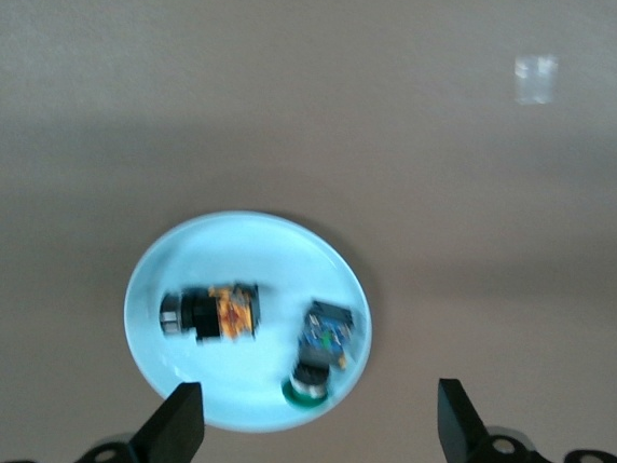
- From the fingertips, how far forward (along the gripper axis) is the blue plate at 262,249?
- 15.5 cm
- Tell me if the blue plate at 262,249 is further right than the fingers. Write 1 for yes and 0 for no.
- 0
